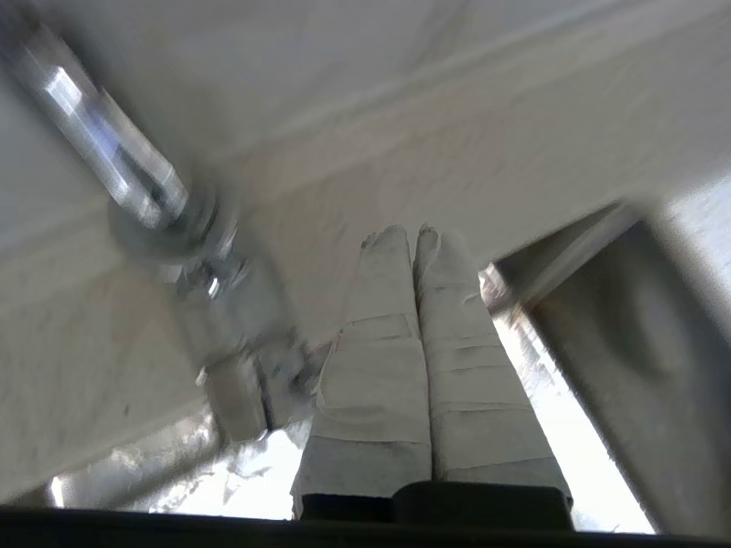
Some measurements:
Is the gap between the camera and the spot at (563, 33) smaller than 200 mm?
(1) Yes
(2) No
(2) No

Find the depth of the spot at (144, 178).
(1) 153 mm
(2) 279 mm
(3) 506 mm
(1) 153 mm

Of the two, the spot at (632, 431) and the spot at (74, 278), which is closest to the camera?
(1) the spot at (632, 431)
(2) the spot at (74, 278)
(2) the spot at (74, 278)

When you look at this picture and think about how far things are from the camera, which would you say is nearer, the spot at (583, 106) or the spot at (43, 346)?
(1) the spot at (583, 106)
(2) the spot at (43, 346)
(2) the spot at (43, 346)

